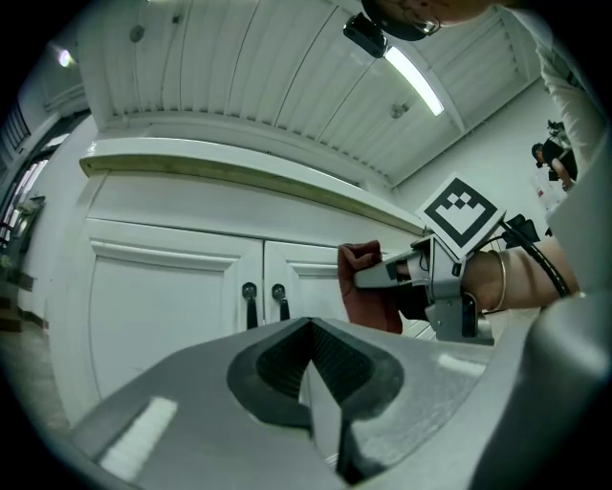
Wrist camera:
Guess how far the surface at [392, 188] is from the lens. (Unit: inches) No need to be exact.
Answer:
Somewhere near 110 in.
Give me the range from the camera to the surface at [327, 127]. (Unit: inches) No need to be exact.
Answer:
That's 71 in.
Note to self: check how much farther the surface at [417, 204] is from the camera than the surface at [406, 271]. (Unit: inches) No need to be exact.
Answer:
It's 86 in farther away.
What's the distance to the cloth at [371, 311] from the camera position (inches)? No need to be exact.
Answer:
It's 7 in away.
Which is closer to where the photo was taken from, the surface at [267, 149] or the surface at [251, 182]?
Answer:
Pretty sure it's the surface at [251, 182].
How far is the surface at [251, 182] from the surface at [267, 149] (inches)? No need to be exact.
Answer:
It's about 85 in.
